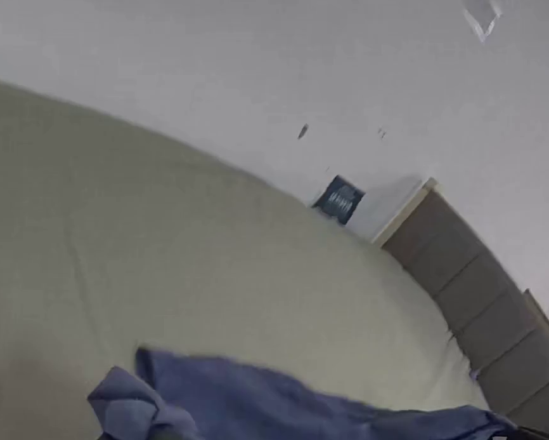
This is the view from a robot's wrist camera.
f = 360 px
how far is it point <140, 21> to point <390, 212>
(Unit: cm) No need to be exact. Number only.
114
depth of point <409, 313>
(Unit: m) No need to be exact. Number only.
1.01
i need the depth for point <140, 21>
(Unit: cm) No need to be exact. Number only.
75
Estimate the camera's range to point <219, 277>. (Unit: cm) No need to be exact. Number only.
52
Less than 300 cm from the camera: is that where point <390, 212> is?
Yes
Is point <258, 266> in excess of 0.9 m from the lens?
No
